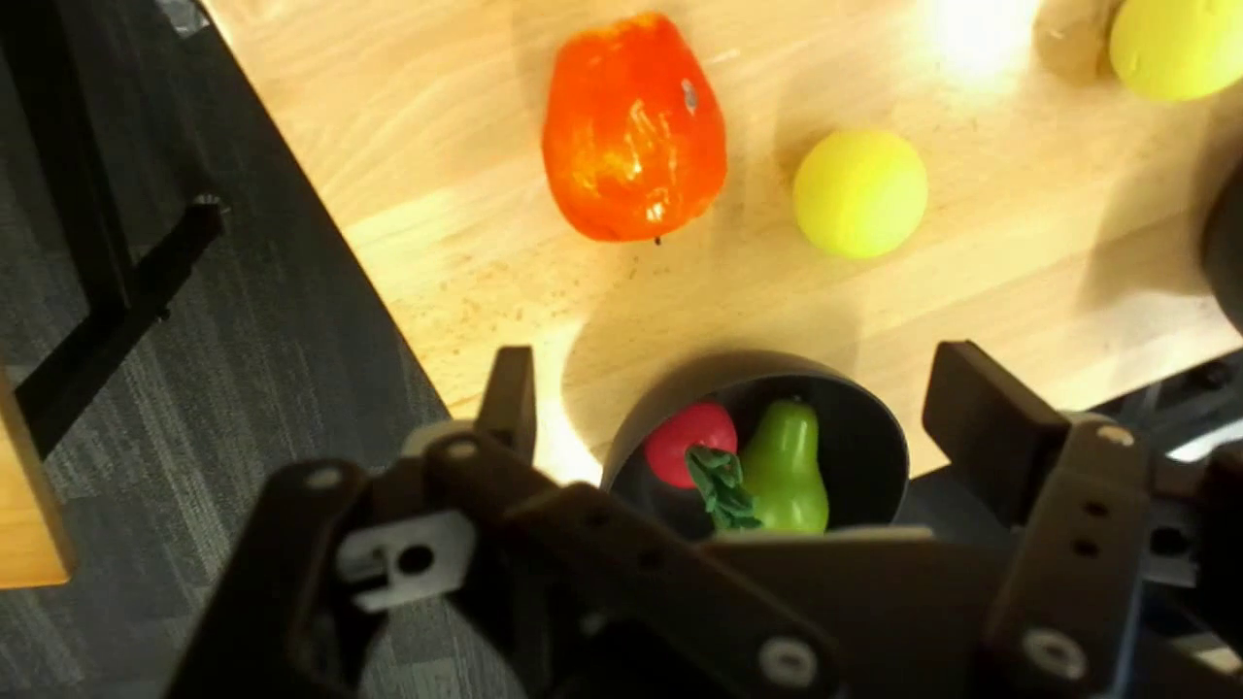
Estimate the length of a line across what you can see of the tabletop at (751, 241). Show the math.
Physical size ≈ 45.1 cm
Opposite edges: (348, 241), (1199, 241)
Apparent size = 1199 - 348 = 851 px
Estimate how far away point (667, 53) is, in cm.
27.7
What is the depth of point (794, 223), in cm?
35.4
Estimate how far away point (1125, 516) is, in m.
0.087
